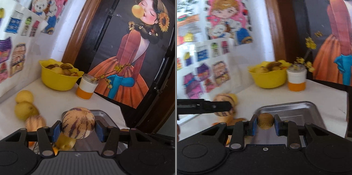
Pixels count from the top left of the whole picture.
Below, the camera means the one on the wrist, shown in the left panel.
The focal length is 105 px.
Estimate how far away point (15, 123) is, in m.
0.23
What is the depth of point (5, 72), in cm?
22.1
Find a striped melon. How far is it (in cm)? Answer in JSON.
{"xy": [78, 123], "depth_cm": 12.9}
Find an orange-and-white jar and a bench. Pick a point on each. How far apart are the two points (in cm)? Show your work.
Orange-and-white jar: pixel (86, 88), depth ≈ 45.1 cm
Bench: pixel (56, 101), depth ≈ 38.7 cm
Offset in the image plane ≈ 13.0 cm
Depth offset = 45.1 - 38.7 = 6.4 cm
Straight-line distance = √(offset in the image plane² + depth offset²) = √(13.0² + 6.4²) = 14.5 cm
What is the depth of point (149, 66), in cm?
69.6
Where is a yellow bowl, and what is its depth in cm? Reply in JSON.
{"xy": [60, 78], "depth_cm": 39.2}
